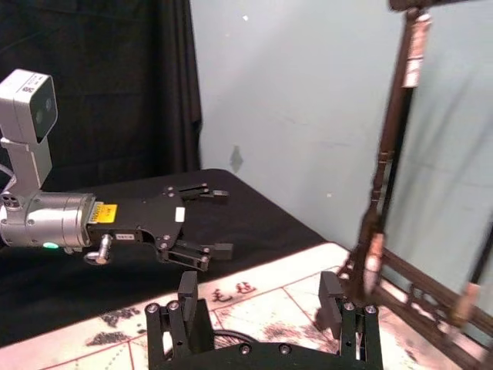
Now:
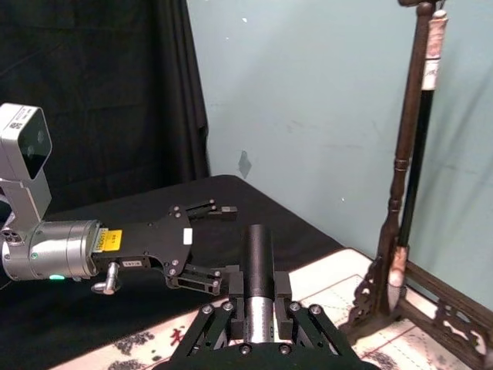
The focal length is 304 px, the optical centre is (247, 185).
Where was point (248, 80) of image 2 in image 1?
[245, 77]
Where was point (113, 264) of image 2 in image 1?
[107, 235]
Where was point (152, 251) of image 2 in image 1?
[144, 226]
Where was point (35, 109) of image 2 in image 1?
[46, 77]
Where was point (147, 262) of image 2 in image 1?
[140, 236]
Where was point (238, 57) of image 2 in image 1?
[237, 54]
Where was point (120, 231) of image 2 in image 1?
[115, 205]
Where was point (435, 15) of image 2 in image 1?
[420, 19]
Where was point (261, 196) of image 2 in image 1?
[251, 190]
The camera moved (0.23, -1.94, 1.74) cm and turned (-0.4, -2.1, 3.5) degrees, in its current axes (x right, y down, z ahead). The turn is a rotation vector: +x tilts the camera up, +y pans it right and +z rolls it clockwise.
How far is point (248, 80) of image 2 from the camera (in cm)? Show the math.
Match in image 1: (245, 77)
Lens distortion: small
Corrected for the turn = (245, 77) rotated by (0.4, 2.1, -3.5) degrees = (249, 75)
Parallax in y = 75 - 80 = -5 px, too small to triangulate
Depth by eye: about 64.4 cm
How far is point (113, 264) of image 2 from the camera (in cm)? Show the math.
Match in image 1: (107, 235)
Lens distortion: small
Corrected for the turn = (107, 235) rotated by (0.4, 2.1, -3.5) degrees = (124, 240)
Parallax in y = 240 - 264 = -24 px
Pixels from centre = 240 - 185 = 55 px
Depth = (focal length * move down - pixels from centre * move ahead) / parallax = (304 * (-1.94) - 55 * 1.74) / (-24) = (-589.76 - 95.7) / (-24) = -685.46 / (-24) = 28.6 cm
